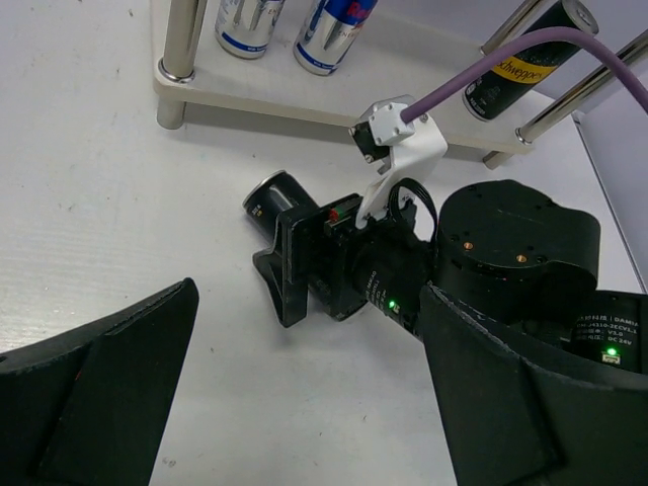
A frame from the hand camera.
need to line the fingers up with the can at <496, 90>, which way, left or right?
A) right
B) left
A
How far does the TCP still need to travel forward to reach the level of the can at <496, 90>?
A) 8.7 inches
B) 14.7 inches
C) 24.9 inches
B
